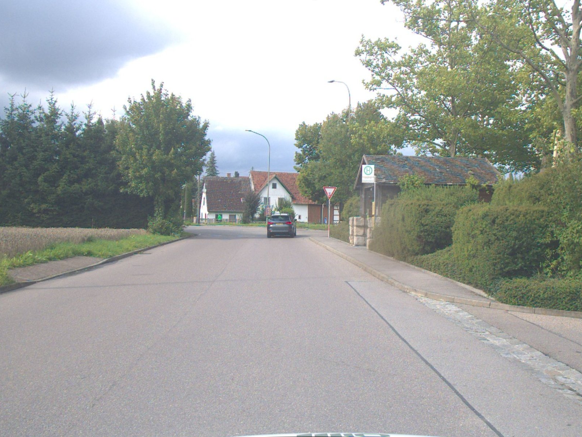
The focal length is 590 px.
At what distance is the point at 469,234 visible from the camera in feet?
36.9

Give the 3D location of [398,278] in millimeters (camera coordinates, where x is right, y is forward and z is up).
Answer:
(2476, 13444, -1311)

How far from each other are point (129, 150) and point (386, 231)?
23.5m

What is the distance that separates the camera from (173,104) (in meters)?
37.2

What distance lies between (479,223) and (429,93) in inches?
866

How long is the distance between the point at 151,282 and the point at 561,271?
28.8 feet

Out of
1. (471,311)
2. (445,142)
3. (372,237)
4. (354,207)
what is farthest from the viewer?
(445,142)

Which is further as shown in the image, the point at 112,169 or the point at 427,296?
the point at 112,169

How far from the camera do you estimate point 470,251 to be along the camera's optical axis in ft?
36.5

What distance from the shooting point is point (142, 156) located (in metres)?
37.2

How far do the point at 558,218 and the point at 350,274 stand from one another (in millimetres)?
6729

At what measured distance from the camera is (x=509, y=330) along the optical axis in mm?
7897

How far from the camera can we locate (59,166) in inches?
1612

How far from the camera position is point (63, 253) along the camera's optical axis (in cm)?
1837

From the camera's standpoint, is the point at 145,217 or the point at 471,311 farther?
the point at 145,217

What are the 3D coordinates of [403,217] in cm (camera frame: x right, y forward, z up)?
(323, 1675, 1)

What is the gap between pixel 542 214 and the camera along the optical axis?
10.1 m

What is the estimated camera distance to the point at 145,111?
38924 millimetres

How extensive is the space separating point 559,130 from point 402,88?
10.6 metres

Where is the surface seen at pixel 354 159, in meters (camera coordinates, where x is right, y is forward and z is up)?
(3.78, 34.95, 3.36)

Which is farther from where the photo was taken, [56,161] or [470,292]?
[56,161]

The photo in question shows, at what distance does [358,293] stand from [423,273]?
11.2 ft

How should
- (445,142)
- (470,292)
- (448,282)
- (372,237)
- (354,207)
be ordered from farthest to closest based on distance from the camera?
(445,142) > (354,207) > (372,237) > (448,282) > (470,292)
